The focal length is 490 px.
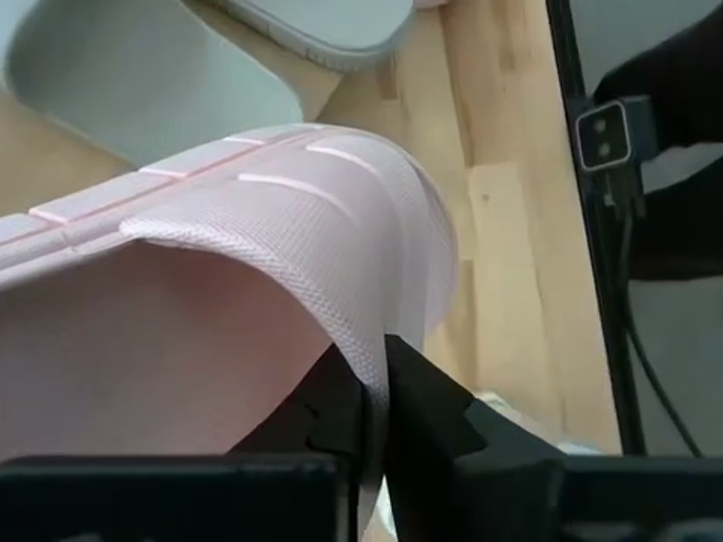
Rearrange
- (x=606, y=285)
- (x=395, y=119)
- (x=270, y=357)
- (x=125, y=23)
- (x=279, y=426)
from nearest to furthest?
(x=279, y=426) < (x=270, y=357) < (x=125, y=23) < (x=395, y=119) < (x=606, y=285)

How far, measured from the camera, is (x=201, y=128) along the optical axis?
0.253 meters

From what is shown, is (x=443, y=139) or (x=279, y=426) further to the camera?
(x=443, y=139)

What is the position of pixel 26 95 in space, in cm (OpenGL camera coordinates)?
(-15.5, 8.1, -21.5)

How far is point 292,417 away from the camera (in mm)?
67

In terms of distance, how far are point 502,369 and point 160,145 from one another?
29.1 cm

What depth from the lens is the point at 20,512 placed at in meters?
0.032

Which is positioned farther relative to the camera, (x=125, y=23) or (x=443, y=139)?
(x=443, y=139)

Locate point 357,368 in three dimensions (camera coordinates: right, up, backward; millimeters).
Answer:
(-1, -16, -82)

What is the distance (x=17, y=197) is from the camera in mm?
255

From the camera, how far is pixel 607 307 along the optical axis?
412 millimetres

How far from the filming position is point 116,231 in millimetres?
88

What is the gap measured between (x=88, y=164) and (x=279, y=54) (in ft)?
0.411

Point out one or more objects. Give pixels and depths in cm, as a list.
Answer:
- pale pink slide (148, 271): 11.0 cm

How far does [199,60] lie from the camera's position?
0.253 m

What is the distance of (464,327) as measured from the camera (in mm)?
375

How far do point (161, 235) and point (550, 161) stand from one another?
0.377m

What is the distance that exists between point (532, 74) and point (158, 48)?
0.941ft
